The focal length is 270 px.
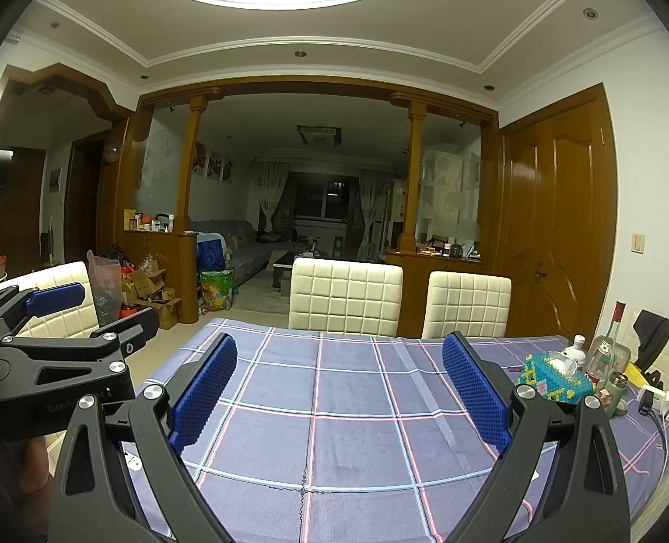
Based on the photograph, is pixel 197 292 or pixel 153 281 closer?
pixel 153 281

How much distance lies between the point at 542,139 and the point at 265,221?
15.570ft

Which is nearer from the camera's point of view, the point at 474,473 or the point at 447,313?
the point at 474,473

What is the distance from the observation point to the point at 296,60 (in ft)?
5.692

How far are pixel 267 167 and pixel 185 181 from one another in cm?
302.0

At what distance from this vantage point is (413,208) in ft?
7.174

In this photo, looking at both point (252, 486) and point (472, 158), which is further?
point (472, 158)

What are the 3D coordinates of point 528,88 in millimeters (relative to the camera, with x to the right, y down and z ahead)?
(1554, -1460, 1351)

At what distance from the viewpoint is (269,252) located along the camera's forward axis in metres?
5.022

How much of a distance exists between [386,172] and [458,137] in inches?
87.08

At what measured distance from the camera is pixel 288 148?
15.957ft

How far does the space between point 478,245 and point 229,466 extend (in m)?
2.594

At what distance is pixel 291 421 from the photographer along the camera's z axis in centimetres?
42.7

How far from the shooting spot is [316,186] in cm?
487.0

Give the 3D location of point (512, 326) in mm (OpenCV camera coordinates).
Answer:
(1359, 432, 1715)

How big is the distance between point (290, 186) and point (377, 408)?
192.24 inches

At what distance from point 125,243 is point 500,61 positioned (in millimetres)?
3712

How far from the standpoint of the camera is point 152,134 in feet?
7.185

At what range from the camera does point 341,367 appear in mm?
629

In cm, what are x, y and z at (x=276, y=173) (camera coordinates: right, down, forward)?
(-113.6, -189.1, 491.4)

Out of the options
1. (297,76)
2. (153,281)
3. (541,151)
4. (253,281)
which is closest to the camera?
(541,151)

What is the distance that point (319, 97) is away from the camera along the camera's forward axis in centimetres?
264.2

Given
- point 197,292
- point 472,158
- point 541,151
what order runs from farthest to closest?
point 197,292 → point 472,158 → point 541,151
